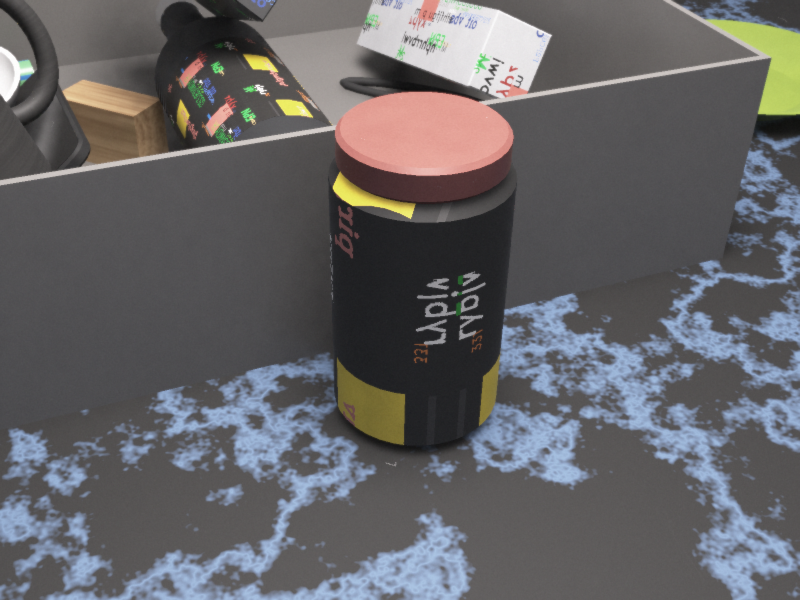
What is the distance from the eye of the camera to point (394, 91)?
0.740 m

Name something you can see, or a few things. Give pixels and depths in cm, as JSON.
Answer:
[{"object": "block", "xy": [118, 122], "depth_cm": 61.6}]

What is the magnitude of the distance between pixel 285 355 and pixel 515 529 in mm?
146

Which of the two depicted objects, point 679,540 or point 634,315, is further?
point 634,315

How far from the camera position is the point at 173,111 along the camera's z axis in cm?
57.4

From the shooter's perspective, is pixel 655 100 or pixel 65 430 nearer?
pixel 65 430

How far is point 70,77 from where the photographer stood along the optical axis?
0.751 meters

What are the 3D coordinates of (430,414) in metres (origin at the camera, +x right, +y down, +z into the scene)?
(0.013, 0.049, 0.428)

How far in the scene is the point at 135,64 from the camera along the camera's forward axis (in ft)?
2.533

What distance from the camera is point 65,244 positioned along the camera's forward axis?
0.412 metres

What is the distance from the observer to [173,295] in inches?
17.55

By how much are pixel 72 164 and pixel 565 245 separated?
261 millimetres

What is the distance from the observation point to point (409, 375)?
41.5cm

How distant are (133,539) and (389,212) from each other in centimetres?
16.6

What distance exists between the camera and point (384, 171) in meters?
0.366

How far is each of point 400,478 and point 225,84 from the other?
0.776 feet

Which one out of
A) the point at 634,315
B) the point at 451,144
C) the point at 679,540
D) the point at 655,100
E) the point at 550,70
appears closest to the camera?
the point at 451,144

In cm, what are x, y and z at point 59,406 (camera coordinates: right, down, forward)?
(-15.4, 4.8, 45.6)
